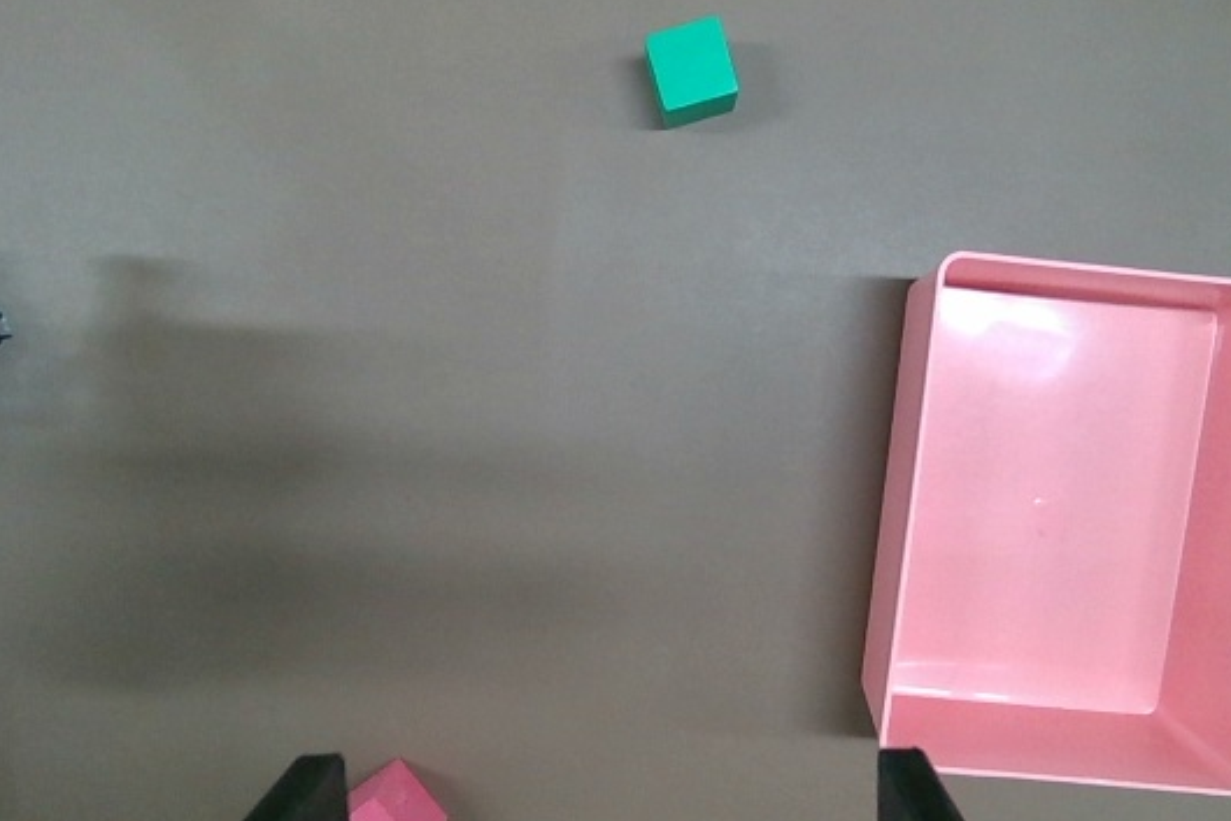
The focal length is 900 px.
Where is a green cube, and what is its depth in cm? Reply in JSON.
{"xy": [692, 61], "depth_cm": 55.9}
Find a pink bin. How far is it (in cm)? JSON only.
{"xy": [1104, 431], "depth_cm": 63.9}
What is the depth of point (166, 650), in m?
0.655
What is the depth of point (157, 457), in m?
0.638
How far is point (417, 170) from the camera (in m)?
0.616
